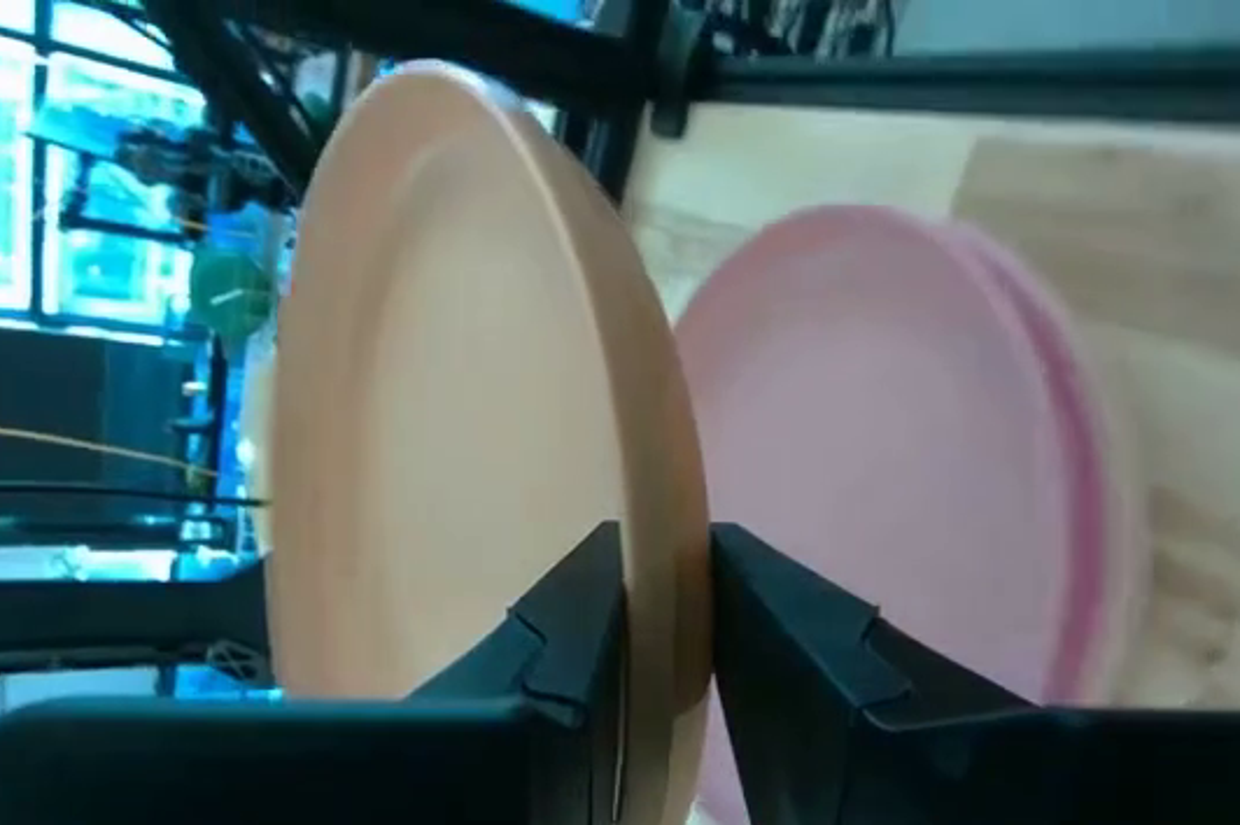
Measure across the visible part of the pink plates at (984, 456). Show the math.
True size ≈ 16.8 cm
Edges: (700, 288), (1137, 547)
Size in the image = √((1137 - 700)² + (547 - 288)²) = 508 px
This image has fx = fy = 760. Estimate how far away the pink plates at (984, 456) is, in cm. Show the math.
Depth = focal length · true size / size in the image = 760 · 16.8 / 508 = 25.1 cm
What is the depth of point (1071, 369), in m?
0.21
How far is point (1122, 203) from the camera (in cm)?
19.9
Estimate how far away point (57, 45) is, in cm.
330.0
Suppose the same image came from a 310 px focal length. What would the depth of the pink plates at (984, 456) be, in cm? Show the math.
Depth = focal length · true size / size in the image = 310 · 16.8 / 508 = 10.3 cm
